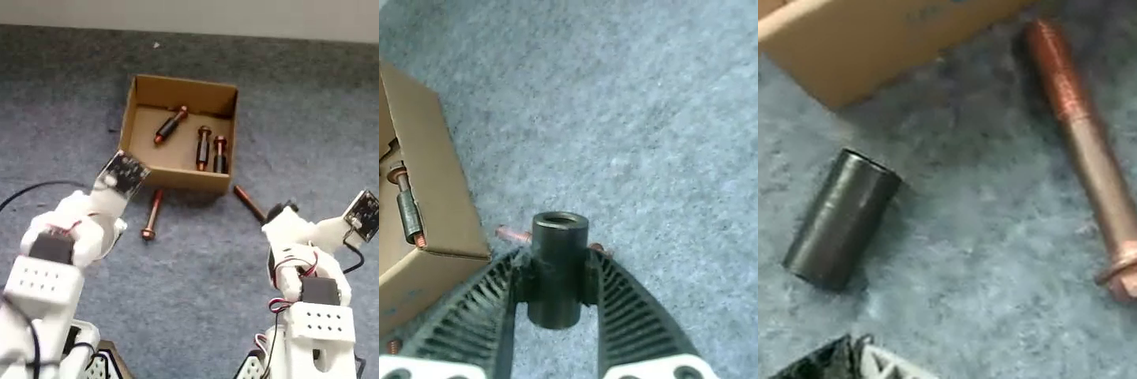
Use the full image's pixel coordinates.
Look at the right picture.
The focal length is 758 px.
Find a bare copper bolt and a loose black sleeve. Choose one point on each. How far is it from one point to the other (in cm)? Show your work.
Bare copper bolt: at (1095, 166), depth ≈ 18.0 cm
Loose black sleeve: at (843, 219), depth ≈ 19.0 cm
Offset across the image ≈ 6.2 cm
Depth offset = 19.0 - 18.0 = 1.0 cm
Straight-line distance = √(offset across the image² + depth offset²) = √(6.2² + 1.0²) = 6.3 cm
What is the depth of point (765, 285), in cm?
20.9
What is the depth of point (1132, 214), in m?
0.176
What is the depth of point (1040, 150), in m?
0.193
